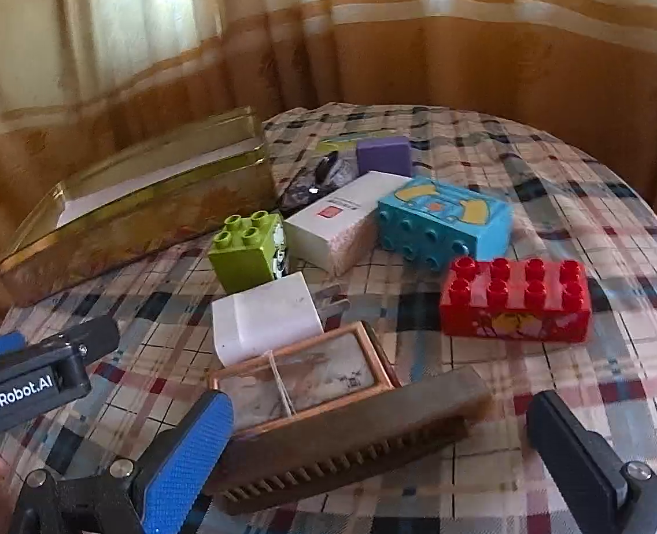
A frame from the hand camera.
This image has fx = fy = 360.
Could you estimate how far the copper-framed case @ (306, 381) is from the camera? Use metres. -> ~0.126 metres
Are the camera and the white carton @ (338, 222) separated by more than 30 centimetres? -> no
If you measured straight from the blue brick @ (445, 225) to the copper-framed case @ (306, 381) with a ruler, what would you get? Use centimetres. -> ~9.6 centimetres
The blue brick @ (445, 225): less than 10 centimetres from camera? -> no
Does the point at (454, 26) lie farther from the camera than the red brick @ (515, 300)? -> yes
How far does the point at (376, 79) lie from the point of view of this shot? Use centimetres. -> ~53.4 centimetres
